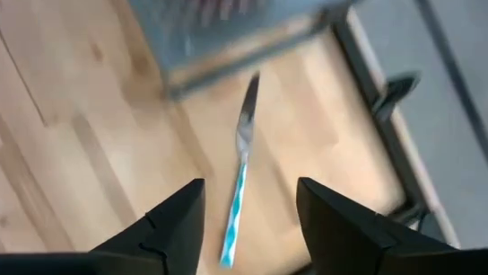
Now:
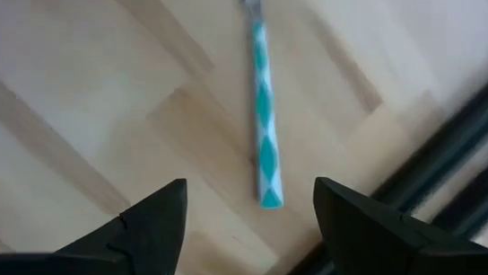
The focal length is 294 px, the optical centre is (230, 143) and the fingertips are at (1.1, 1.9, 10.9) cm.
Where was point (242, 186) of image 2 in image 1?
[212, 249]
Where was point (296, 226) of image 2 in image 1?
out of view
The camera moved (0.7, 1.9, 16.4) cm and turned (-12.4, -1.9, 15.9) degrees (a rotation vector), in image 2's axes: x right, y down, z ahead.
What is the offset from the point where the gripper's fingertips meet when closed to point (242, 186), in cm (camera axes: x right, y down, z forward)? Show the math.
Same point in image 1: (212, 249)
Lens distortion: small
Corrected for the turn = (212, 249) rotated by (12.4, 1.9, -15.9) degrees = (242, 182)
Disparity in y = 182 - 186 = -4 px, too small to triangulate
Depth by eye ~ 20.2 cm
Right of the camera = (x - centre x) * depth / focal length = (242 - 230) * 20.2 / 294 = 0.8 cm
Down from the camera = (y - centre y) * depth / focal length = (186 - 143) * 20.2 / 294 = 3.0 cm
Offset = (right, down, depth) - fingertips = (0.8, 3.0, 20.2) - (1.1, 1.9, 10.9) = (-0.3, 1.1, 9.3) cm
Between the fingers? no
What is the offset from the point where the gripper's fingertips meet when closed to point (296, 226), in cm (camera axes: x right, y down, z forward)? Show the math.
Same point in image 1: out of view, so can't triangulate
Depth by eye ~ 21.3 cm
Right of the camera = (x - centre x) * depth / focal length = (296 - 230) * 21.3 / 294 = 4.8 cm
Down from the camera = (y - centre y) * depth / focal length = (226 - 143) * 21.3 / 294 = 6.0 cm
Offset = (right, down, depth) - fingertips = (4.8, 6.0, 21.3) - (1.1, 1.9, 10.9) = (3.7, 4.1, 10.4) cm
Between the fingers? no
